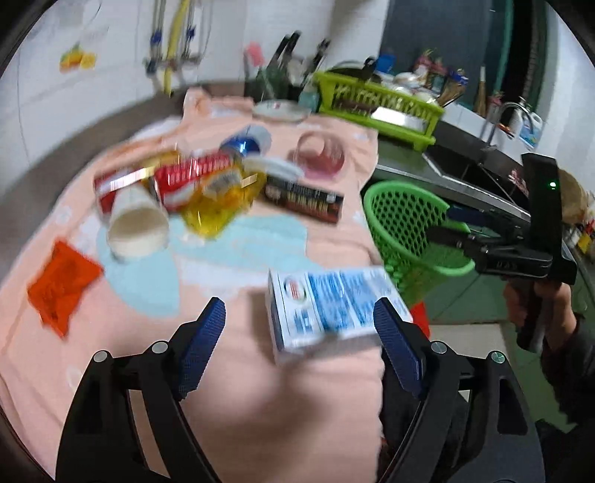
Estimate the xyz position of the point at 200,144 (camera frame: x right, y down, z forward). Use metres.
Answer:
(-0.219, -0.212, 0.444)

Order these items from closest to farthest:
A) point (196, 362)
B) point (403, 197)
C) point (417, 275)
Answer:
point (196, 362)
point (417, 275)
point (403, 197)

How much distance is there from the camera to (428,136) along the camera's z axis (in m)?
0.604

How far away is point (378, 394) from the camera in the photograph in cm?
15.5

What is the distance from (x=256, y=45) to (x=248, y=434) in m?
0.898

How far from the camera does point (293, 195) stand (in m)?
0.283

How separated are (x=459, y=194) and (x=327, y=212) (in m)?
0.464

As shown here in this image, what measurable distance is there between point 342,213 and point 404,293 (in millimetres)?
226

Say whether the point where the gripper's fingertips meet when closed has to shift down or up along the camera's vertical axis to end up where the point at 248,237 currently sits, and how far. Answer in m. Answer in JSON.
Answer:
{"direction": "up", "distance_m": 0.038}

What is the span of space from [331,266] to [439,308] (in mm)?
940

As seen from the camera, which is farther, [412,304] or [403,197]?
[403,197]

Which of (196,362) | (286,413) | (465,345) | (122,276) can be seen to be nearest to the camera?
(196,362)

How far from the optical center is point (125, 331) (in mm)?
152

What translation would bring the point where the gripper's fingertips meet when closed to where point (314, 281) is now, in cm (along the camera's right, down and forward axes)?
(1.2, -0.3, 4.5)

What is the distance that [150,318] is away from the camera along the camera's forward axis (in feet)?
0.555

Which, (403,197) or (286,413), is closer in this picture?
(286,413)

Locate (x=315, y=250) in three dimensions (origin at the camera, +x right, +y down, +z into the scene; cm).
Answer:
(1.9, 1.2, 26.3)

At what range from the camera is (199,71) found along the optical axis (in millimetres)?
593

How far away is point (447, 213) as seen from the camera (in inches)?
9.78

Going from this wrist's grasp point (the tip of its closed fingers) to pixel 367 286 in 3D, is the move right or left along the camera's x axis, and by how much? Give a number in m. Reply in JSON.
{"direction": "right", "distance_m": 0.057}

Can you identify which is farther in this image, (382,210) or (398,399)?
(382,210)

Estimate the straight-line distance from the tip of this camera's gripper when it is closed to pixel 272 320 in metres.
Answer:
0.054

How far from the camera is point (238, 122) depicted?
57.4 cm

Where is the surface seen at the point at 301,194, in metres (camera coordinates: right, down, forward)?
(0.003, -0.056, 0.277)

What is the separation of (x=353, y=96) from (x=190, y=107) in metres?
0.488

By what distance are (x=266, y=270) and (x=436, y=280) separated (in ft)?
1.011

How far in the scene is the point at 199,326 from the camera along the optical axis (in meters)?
0.086
